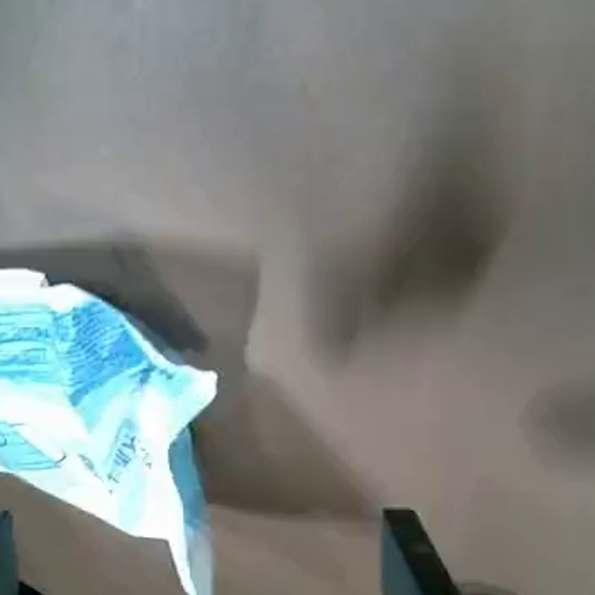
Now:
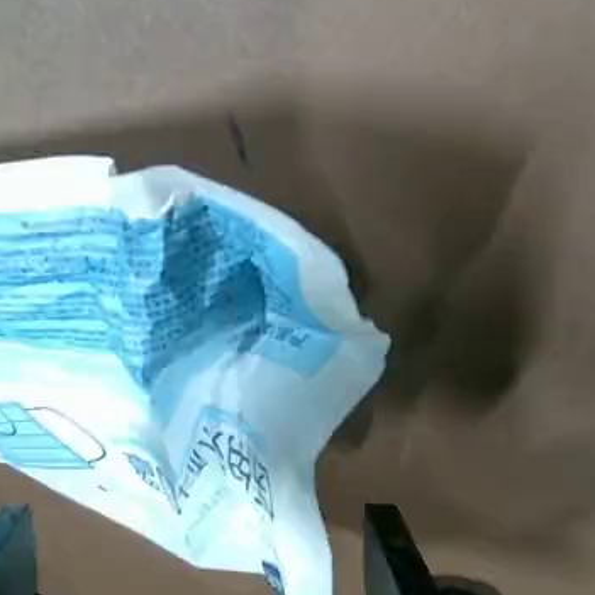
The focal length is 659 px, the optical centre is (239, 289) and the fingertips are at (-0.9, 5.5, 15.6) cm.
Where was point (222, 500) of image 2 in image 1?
[140, 485]
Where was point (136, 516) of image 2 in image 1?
[90, 502]
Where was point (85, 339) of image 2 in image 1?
[42, 377]
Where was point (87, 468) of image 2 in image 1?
[56, 467]
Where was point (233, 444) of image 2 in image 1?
[141, 445]
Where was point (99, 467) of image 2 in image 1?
[63, 465]
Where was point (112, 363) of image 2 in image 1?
[59, 392]
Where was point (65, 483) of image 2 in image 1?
[44, 481]
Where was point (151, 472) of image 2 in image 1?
[94, 466]
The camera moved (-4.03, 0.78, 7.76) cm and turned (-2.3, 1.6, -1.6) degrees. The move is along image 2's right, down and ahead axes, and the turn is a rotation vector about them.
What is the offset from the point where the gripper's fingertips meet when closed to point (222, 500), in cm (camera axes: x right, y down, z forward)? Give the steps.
In image 1: (140, 485)
Lens distortion: small
Corrected for the turn = (140, 485) rotated by (2.3, -1.6, 1.6) degrees = (117, 454)
Parallax in x = 117 − 222 = -105 px
Pixels from centre = 117 − 239 = -122 px
Depth = (focal length × move right − pixels from centre × move ahead) / parallax = (659 × (-4.03) − (-122) × 7.76) / (-105) = (-2655.77 − (-946.72)) / (-105) = -1709.05 / (-105) = 16.3 cm
Right of the camera = (x − centre x) × depth / focal length = (222 − 239) × 16.3 / 659 = -0.4 cm
Down from the camera = (y − centre y) × depth / focal length = (500 − 289) × 16.3 / 659 = 5.2 cm
From the fingertips = (right, down, depth) − fingertips = (-0.4, 5.2, 16.3) − (-0.9, 5.5, 15.6) = (0.5, -0.3, 0.7) cm
If I closed now, would that point be between the fingertips? maybe
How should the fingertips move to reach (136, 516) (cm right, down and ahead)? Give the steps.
In image 1: (90, 502)
Lens distortion: small
Corrected for the turn = (90, 502) rotated by (2.3, -1.6, 1.6) degrees = (67, 470)
Parallax in x = 67 − 136 = -69 px
Pixels from centre = 67 − 239 = -172 px
Depth = (focal length × move right − pixels from centre × move ahead) / parallax = (659 × (-4.03) − (-172) × 7.76) / (-69) = (-2655.77 − (-1334.72)) / (-69) = -1321.05 / (-69) = 19.1 cm
Right of the camera = (x − centre x) × depth / focal length = (136 − 239) × 19.1 / 659 = -3.0 cm
Down from the camera = (y − centre y) × depth / focal length = (516 − 289) × 19.1 / 659 = 6.6 cm
From the fingertips = (right, down, depth) − fingertips = (-3.0, 6.6, 19.1) − (-0.9, 5.5, 15.6) = (-2.1, 1.1, 3.5) cm
If I closed now, would that point be between the fingertips? no
